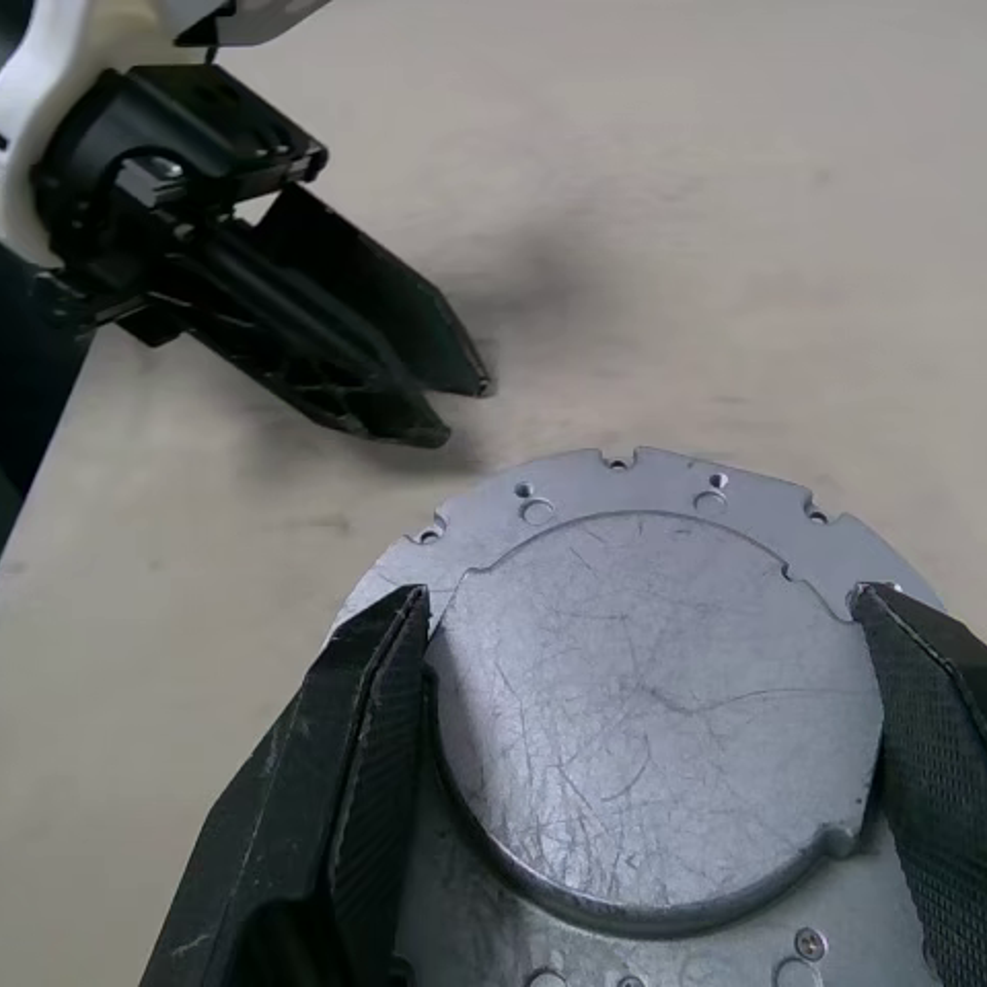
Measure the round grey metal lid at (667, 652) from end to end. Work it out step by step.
Real size: about 6.5 cm
Opposite edges: (552, 460), (799, 873)
Size in pixels = sqrt((799 - 552)^2 + (873 - 460)^2) = 481 px
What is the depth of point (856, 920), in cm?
8.2
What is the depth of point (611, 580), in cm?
10.7
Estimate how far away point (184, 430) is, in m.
0.224
